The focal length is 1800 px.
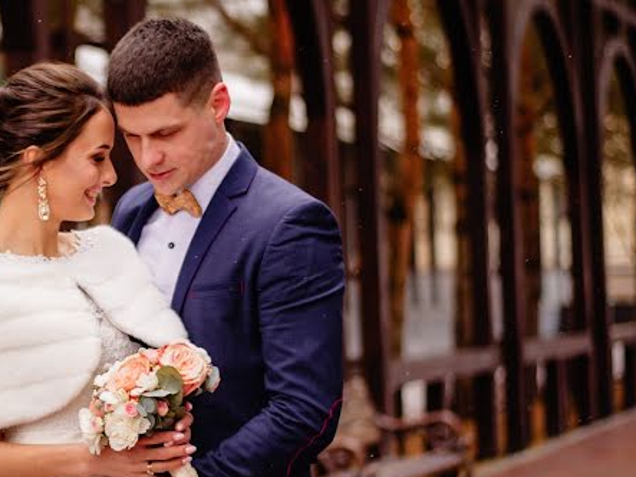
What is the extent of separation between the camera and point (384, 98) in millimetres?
17967

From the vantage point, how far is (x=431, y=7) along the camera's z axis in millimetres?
18858

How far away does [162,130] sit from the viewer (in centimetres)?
276

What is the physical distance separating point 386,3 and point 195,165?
8.41 m

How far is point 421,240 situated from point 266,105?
2119cm

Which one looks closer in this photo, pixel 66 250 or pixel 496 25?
pixel 66 250

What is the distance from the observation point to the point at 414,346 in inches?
1028

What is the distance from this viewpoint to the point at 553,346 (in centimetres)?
1560

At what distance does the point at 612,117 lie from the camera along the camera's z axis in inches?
930

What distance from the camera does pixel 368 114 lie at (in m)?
10.8

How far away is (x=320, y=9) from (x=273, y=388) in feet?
23.9

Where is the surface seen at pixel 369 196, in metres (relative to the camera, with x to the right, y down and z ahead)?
(0.31, -0.25, 10.81)

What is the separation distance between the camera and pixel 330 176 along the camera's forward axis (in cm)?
986

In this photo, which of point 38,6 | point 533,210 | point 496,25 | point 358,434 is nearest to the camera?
point 38,6

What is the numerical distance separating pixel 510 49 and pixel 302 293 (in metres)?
11.3

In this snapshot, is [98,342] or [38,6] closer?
[98,342]

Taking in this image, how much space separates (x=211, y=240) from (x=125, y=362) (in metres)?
0.38

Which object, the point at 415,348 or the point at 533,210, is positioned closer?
the point at 533,210

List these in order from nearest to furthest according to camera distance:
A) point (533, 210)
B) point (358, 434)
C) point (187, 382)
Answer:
point (187, 382) < point (358, 434) < point (533, 210)

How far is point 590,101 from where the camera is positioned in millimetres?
16791

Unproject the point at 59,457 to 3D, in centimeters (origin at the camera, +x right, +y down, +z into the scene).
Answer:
(-39, 33, 268)

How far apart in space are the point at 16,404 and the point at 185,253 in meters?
0.41

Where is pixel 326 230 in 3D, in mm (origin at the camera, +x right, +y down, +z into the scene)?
(14, -13, 2866)
